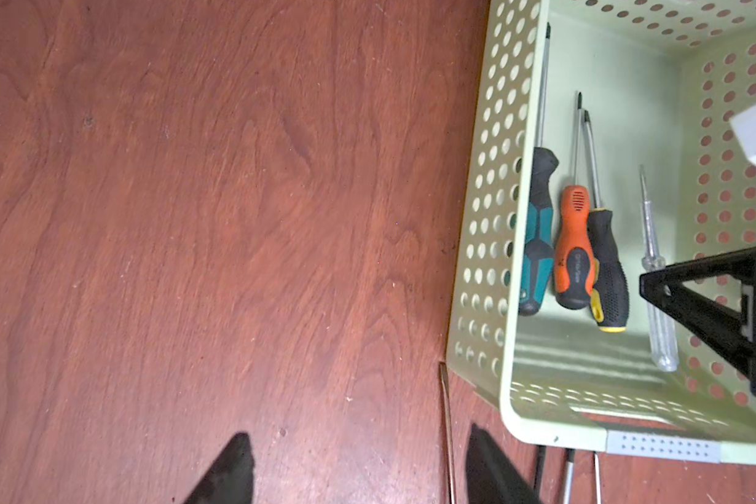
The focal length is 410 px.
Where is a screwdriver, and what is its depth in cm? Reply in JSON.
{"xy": [575, 267], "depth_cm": 29.1}
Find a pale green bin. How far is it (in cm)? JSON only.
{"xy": [669, 63], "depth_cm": 36.0}
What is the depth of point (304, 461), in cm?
25.8
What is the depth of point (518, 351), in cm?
29.8
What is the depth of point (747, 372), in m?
0.23
